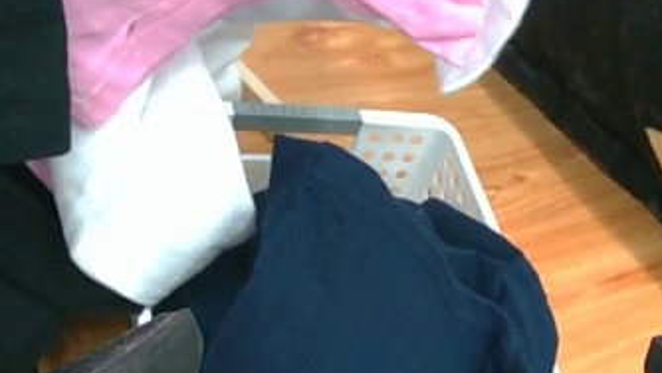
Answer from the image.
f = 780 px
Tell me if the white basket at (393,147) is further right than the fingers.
No
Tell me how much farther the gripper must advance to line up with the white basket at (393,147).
About 0.290 m along the axis.
